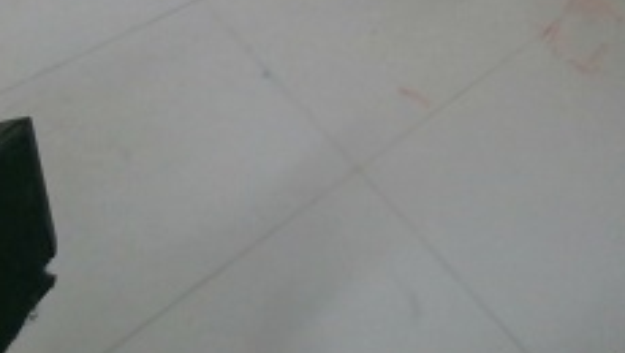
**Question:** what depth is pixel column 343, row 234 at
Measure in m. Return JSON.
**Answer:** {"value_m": 0.193}

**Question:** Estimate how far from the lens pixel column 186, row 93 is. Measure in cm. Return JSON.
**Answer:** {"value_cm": 20.6}

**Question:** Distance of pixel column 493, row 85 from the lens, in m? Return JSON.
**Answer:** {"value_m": 0.237}

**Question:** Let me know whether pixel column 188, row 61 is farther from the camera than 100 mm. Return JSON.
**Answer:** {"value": true}

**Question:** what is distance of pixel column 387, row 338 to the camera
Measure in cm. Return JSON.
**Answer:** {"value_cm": 18.0}

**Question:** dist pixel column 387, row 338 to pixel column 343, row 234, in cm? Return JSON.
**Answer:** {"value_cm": 3.6}

